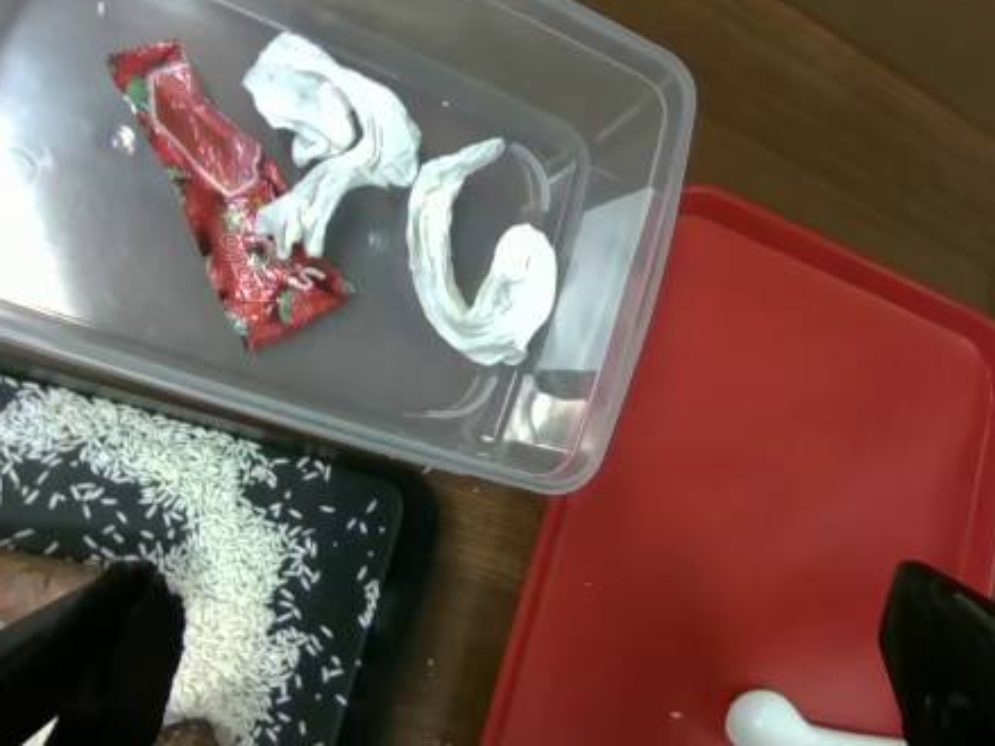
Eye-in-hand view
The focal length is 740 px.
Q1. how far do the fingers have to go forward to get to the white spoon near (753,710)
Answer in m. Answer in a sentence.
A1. In the pointing direction, the distance still to close between the jaws and the white spoon near (753,710) is 0.189 m.

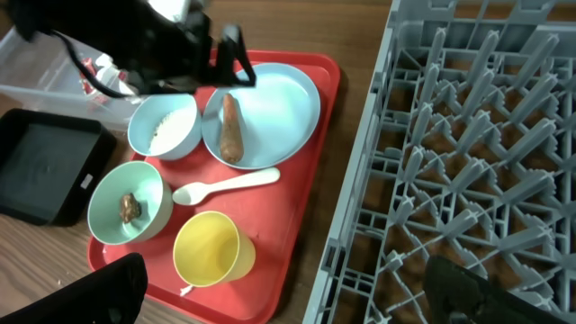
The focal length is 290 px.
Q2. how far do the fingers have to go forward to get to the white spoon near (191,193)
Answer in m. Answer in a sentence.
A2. In the pointing direction, the distance still to close between the jaws and the white spoon near (191,193) is 0.287 m.

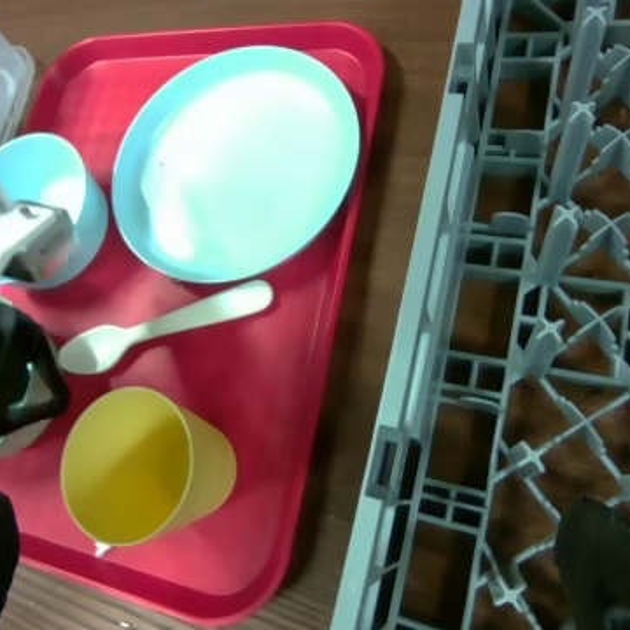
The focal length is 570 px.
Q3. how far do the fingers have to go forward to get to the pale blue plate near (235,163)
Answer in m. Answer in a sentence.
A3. In the pointing direction, the distance still to close between the jaws and the pale blue plate near (235,163) is 0.349 m.

